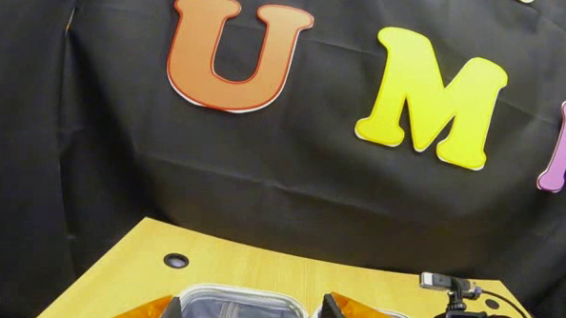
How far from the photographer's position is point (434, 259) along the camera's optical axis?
2.183ft

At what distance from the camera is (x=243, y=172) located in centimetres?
64.1

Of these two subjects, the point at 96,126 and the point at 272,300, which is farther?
the point at 96,126

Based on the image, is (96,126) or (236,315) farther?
(96,126)

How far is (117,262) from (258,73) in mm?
514

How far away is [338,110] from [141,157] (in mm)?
450

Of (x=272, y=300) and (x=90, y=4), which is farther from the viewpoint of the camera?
(x=90, y=4)

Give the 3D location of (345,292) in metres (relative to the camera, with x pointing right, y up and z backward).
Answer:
(0.136, -0.316, -0.567)

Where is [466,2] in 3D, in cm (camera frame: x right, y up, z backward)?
(45.0, 43.2, -53.4)

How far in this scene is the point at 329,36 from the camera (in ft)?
1.910

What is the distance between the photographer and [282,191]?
2.108 ft

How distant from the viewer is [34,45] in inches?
16.53

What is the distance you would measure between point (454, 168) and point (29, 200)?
3.160 feet

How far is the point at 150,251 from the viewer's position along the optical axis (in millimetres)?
546

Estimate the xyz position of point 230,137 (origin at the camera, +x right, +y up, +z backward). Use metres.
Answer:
(-0.112, 0.052, -0.631)

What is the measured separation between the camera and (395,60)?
57.6 centimetres

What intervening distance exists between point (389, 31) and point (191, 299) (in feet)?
2.245

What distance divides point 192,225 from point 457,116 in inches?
26.44

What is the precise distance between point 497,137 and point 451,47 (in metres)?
0.259

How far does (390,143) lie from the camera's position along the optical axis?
605 mm

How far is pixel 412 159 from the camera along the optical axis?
60.7 centimetres
